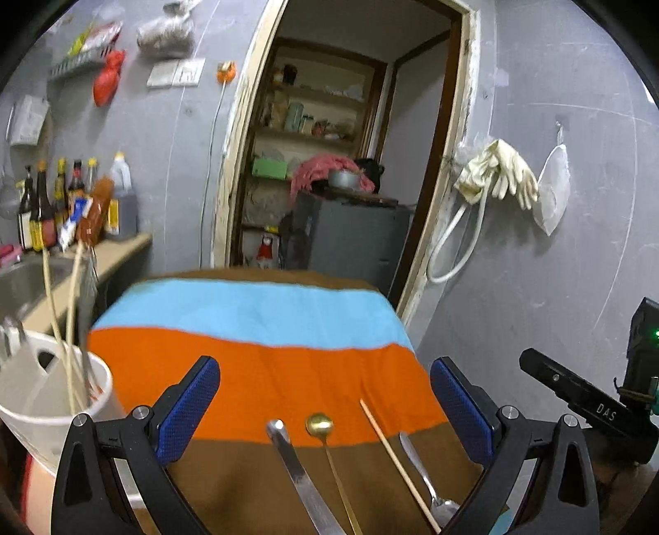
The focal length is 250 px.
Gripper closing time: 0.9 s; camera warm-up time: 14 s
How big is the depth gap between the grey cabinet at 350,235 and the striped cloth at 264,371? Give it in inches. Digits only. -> 34.8
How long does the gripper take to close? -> The gripper takes 0.9 s to close.
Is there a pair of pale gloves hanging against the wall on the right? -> Yes, there is.
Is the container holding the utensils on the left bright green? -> No, it's white.
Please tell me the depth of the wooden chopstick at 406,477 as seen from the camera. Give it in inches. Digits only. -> 7.4
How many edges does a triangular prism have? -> Nine edges
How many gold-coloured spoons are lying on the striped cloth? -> There is one gold-coloured spoon on the cloth.
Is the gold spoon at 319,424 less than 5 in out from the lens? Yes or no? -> no
